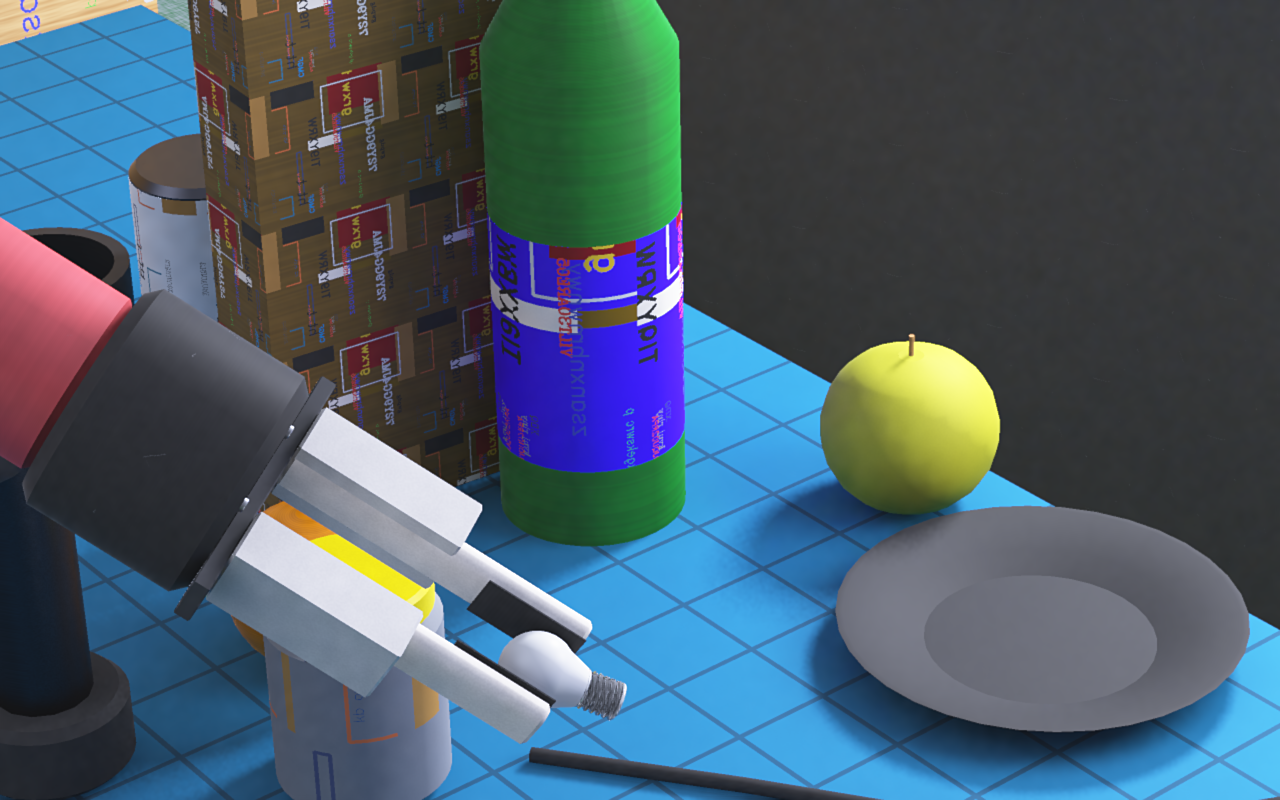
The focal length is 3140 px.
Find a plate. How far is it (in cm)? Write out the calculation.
Position in the image: (1042, 618)
Opposite edges: (836, 607), (1249, 630)
Size in the image = √((1249 − 836)² + (630 − 607)²) = 414 px
True size ≈ 17.8 cm
Depth = focal length × true size / size in the image = 3140 × 17.8 / 414 = 135.0 cm
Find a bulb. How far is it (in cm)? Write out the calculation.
Position in the image: (562, 674)
Opposite edges: (510, 641), (616, 715)
Size in the image = √((616 − 510)² + (715 − 641)²) = 129 px
True size ≈ 4.4 cm
Depth = focal length × true size / size in the image = 3140 × 4.4 / 129 = 107.1 cm
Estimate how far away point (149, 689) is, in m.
1.362
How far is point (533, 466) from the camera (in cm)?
144.6
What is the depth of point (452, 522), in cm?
104.2
